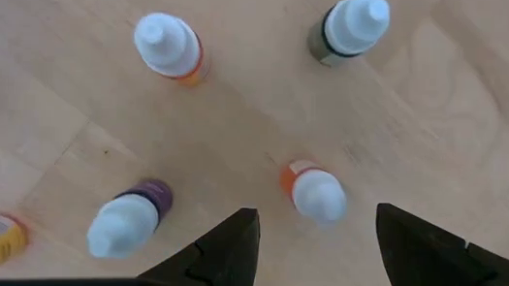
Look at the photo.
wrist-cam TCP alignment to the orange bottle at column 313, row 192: left: 0.002m / up: 0.012m
